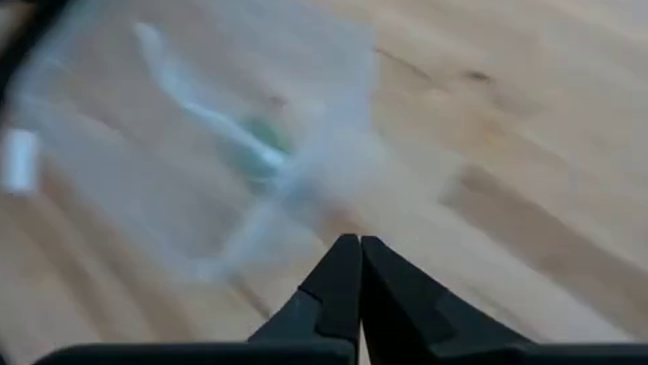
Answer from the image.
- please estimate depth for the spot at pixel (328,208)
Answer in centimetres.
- Depth: 39.8 centimetres.
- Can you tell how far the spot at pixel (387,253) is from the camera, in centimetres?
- Roughly 9.4 centimetres.
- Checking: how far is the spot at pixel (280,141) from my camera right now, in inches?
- Estimated at 16.9 inches.
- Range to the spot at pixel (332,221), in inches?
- That's 15.5 inches.
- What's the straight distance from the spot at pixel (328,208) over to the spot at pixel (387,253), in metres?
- Roughly 0.304 metres.
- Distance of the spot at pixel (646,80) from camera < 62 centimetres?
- Yes
